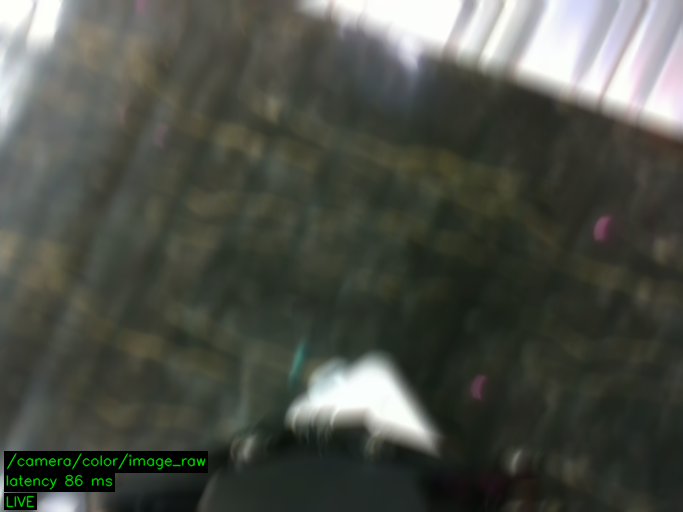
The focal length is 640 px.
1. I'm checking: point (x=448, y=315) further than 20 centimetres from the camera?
Yes
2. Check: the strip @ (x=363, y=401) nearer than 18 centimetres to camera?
No
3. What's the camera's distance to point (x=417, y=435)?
Approx. 37 centimetres
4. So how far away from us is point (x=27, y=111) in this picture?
Approx. 41 centimetres
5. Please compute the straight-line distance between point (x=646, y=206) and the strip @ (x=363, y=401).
Approx. 21 centimetres
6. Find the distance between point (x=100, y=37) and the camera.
Approx. 41 centimetres
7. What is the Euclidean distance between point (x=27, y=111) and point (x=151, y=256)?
Approx. 12 centimetres
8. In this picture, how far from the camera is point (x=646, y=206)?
Approx. 39 centimetres
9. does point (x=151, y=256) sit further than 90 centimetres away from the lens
No
